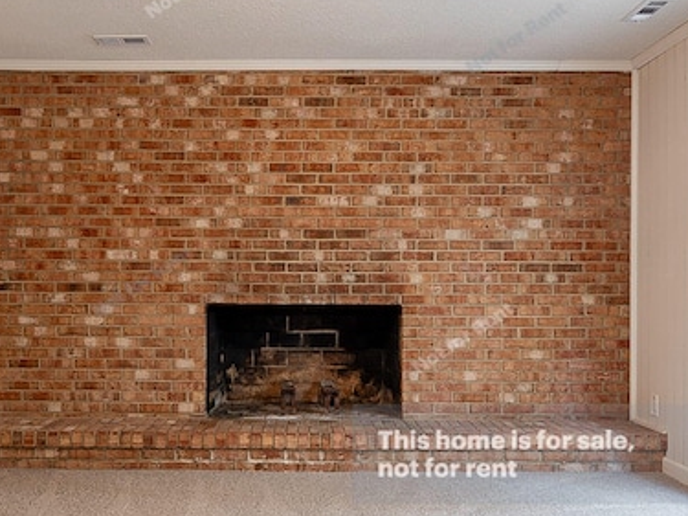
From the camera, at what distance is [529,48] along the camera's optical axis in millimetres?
4560

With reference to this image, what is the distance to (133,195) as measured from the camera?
185 inches

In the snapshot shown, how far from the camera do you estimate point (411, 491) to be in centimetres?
387

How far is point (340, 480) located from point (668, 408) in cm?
195

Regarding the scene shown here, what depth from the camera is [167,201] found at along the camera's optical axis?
472 centimetres

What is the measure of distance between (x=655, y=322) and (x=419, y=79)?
2.09 meters

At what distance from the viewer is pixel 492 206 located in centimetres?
484

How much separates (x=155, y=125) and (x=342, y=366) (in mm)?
2075

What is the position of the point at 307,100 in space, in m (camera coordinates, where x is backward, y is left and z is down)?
(-4.80, 0.24, -1.02)

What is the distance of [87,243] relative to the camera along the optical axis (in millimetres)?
4686

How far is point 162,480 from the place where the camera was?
400 centimetres

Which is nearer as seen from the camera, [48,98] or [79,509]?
[79,509]

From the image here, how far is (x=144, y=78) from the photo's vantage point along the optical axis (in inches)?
186

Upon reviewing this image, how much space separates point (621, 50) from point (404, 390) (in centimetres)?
248

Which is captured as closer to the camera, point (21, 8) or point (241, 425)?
point (21, 8)

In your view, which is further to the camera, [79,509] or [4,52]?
[4,52]

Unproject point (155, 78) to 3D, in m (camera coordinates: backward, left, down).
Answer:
(-4.74, 1.22, -1.16)

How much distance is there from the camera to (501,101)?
16.0 ft

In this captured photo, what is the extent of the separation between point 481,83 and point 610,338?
1838mm

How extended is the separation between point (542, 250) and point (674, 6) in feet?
5.27

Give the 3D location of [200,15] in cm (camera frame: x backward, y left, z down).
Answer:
(-390, 76, -127)
